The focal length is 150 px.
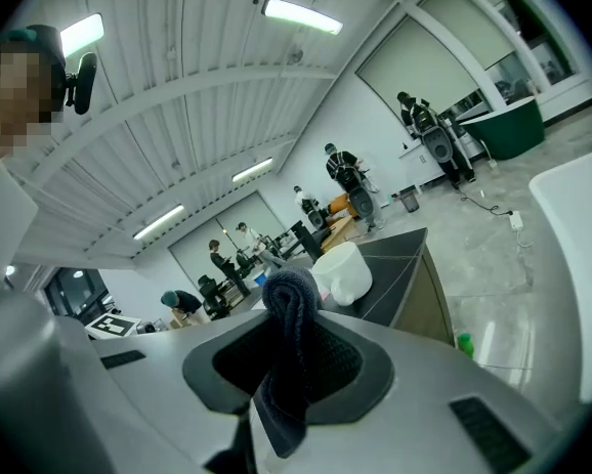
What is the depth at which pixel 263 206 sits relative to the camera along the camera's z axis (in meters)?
5.080

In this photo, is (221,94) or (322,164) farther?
(322,164)

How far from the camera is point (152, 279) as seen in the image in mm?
3413

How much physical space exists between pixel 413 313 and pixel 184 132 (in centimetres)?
284.7

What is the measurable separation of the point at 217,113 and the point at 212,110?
123 millimetres

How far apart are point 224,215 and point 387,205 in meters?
4.483

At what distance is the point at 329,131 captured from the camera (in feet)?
10.756

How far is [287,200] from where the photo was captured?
210.75 inches

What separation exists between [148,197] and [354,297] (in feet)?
11.440

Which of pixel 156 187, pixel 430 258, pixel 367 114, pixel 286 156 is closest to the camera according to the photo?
pixel 430 258

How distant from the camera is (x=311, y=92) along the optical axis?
8.487ft

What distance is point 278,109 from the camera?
2545 millimetres

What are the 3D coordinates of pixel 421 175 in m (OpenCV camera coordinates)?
(2.138, -1.026, 2.121)

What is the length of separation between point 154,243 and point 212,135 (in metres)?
3.625

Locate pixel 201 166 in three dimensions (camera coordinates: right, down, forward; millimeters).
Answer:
(-1894, -1417, 2629)

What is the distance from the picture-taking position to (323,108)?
2.971m

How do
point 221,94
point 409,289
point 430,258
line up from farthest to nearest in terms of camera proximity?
point 221,94 → point 430,258 → point 409,289

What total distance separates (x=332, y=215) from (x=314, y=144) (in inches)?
78.70

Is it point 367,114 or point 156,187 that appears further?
point 367,114

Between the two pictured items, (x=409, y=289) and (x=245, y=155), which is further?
(x=245, y=155)

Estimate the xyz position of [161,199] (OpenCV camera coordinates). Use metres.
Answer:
(-2.619, -0.730, 2.374)

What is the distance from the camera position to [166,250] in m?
3.695

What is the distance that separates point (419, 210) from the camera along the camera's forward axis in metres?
1.939
